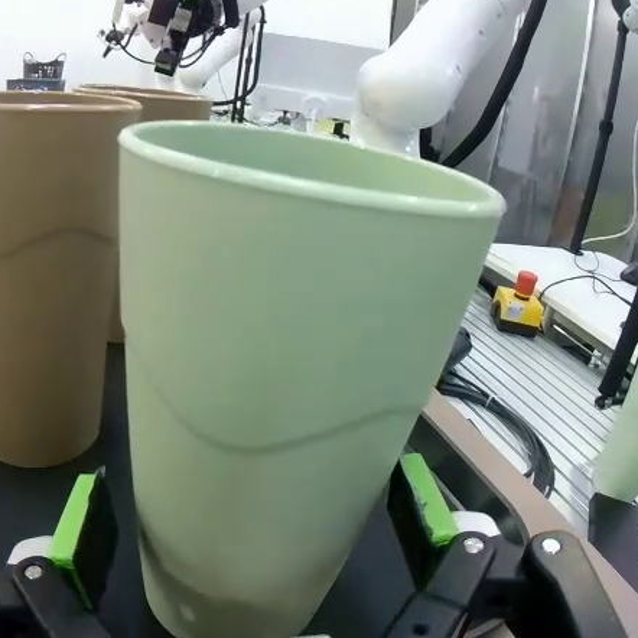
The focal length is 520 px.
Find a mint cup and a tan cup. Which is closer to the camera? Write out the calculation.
Mint cup: pixel (300, 270), depth: about 7.3 cm
Tan cup: pixel (25, 162), depth: about 15.3 cm
Compare the depths: 7.3 < 15.3
Answer: mint cup
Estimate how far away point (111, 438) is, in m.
0.249
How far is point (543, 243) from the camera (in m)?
2.875
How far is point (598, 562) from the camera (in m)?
0.194
